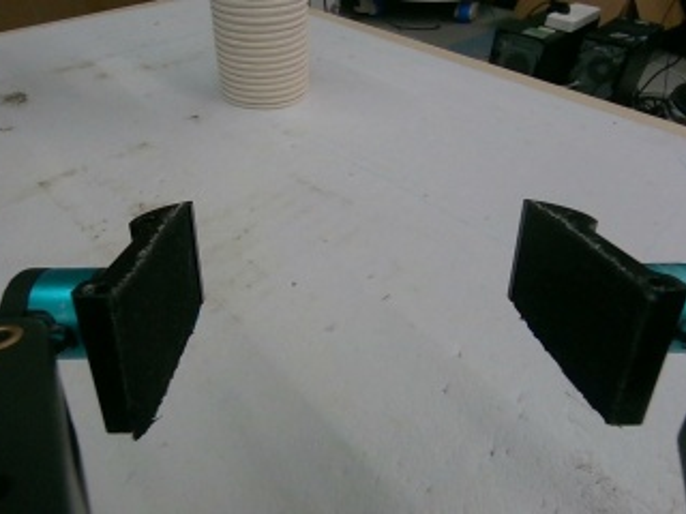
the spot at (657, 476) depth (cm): 16.6
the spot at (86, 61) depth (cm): 42.6
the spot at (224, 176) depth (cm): 29.0
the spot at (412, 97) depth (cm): 38.6
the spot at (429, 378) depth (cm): 19.0
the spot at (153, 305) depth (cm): 8.3
